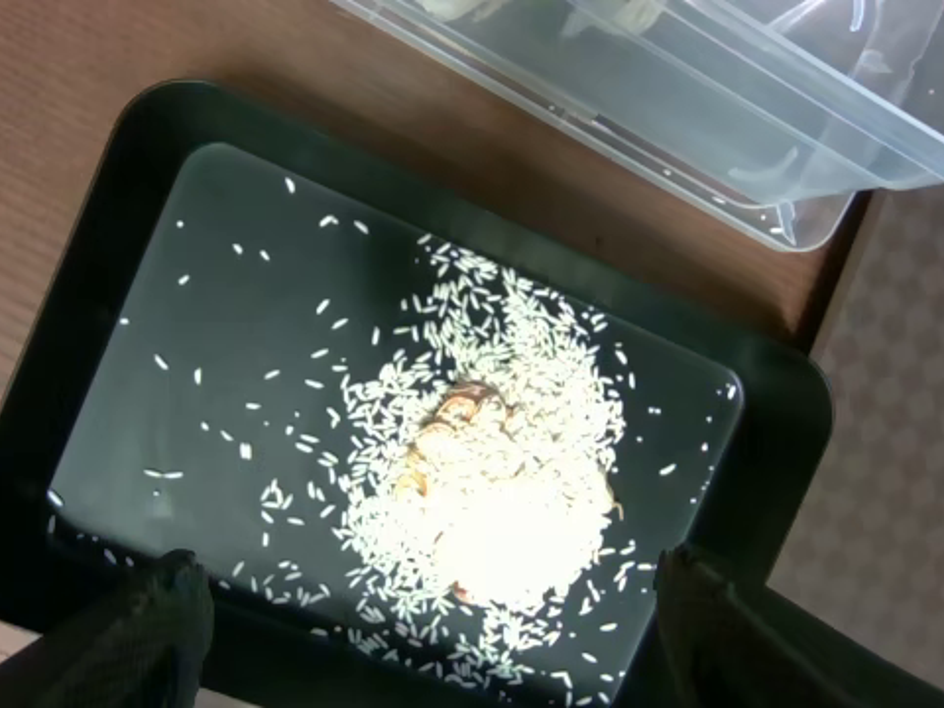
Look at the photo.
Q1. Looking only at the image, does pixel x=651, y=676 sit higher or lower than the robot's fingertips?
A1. lower

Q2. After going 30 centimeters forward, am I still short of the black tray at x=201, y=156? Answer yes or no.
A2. no

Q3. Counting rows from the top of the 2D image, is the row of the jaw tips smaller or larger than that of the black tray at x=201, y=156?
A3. larger

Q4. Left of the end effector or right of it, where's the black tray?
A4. left

